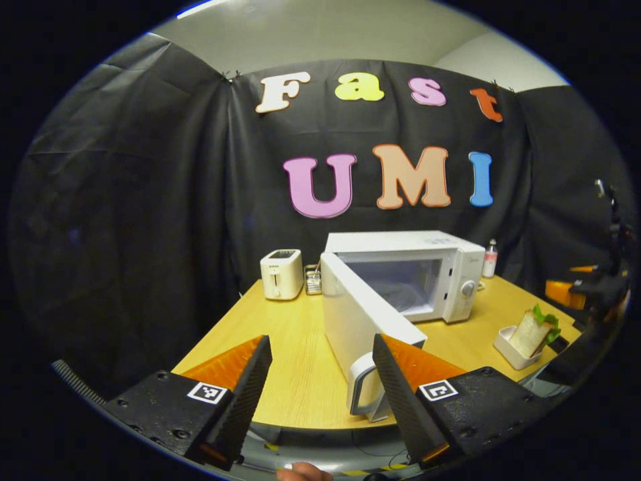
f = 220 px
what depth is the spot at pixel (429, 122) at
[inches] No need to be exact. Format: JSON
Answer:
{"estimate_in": 29}
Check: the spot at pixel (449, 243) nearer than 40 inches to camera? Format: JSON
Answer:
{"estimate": true}
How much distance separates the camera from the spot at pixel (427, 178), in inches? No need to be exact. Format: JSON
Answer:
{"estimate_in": 31}
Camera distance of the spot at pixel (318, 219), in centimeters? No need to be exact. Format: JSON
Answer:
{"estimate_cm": 89}
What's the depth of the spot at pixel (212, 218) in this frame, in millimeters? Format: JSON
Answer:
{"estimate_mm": 806}
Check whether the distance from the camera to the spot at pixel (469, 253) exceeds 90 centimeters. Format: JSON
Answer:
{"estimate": false}
